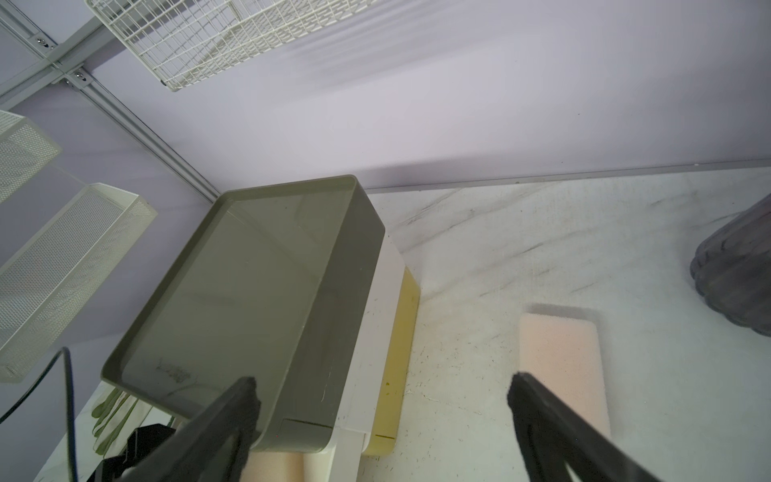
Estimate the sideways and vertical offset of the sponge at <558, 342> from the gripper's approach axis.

right: 18.4 cm and down: 13.2 cm

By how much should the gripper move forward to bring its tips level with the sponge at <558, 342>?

14.5 cm

